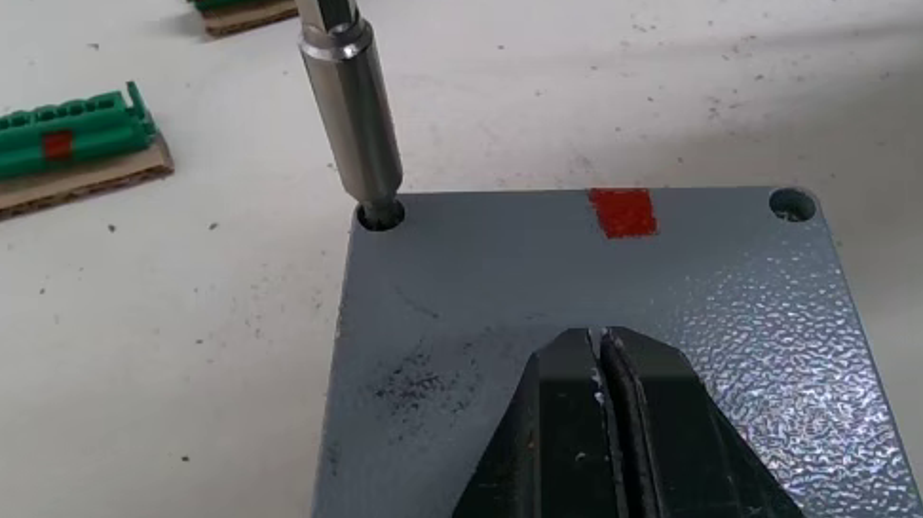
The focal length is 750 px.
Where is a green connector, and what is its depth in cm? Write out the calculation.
Pixel: (19, 143)
Edge pixels: (39, 109), (53, 168)
Size in the image = √((53 − 39)² + (168 − 109)²) = 61 px
Real size ≈ 1.5 cm
Distance from the camera = focal length × real size / size in the image = 750 × 1.5 / 61 = 18.4 cm
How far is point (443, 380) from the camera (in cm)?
10.4
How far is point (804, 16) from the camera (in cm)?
25.0
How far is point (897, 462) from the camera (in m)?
0.098
